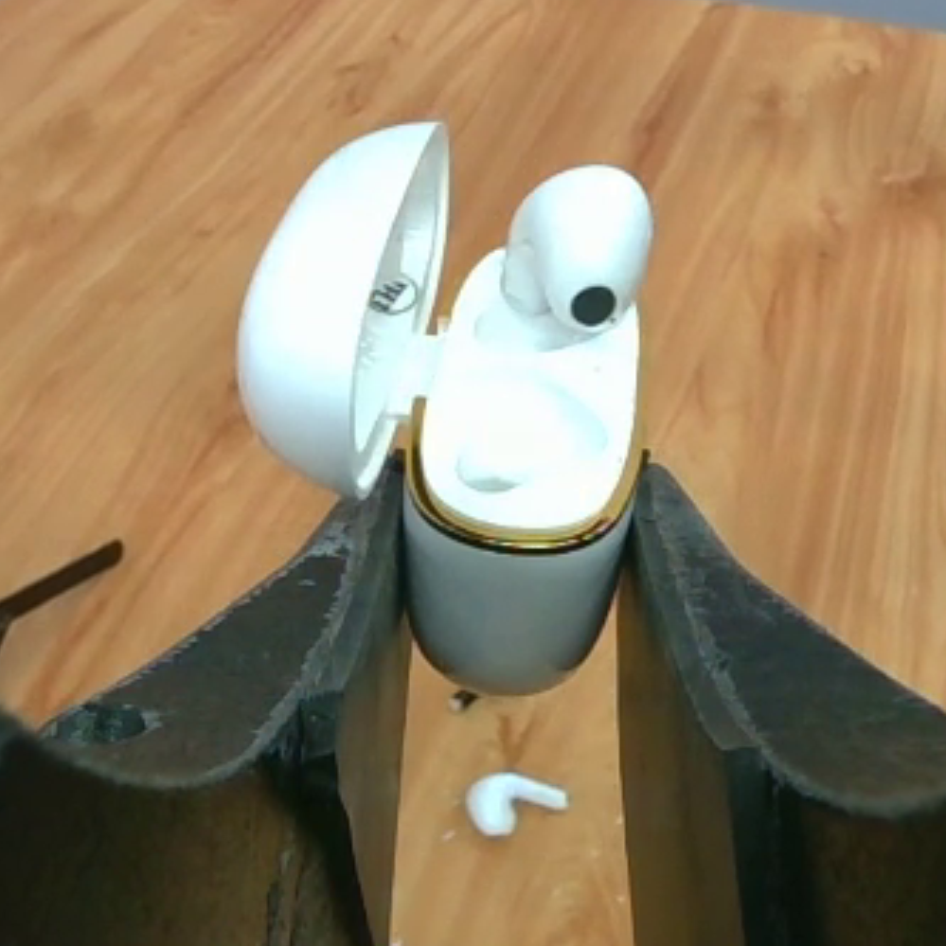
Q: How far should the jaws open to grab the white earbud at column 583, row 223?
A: 1.5 cm.
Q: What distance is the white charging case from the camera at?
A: 11.6 cm.
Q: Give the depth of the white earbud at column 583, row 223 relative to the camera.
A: 12.9 cm.
